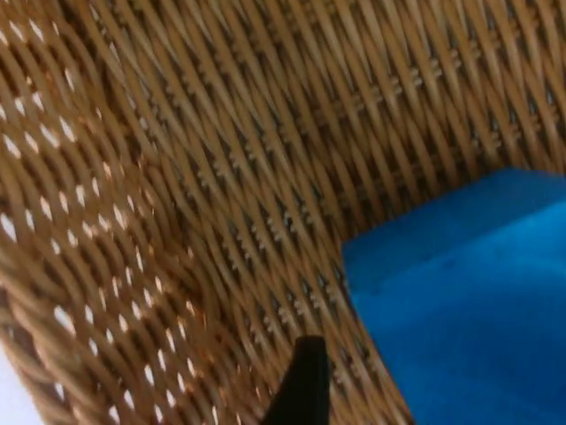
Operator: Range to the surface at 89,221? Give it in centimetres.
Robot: Around 13.7 centimetres
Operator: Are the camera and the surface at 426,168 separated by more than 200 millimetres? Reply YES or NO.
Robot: NO
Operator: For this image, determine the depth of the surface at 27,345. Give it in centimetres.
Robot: Around 11.7 centimetres
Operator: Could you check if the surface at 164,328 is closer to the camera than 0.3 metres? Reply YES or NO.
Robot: YES
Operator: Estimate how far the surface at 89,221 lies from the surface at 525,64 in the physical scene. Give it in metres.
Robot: Around 0.119 metres
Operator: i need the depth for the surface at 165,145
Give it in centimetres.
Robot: Around 15.4 centimetres
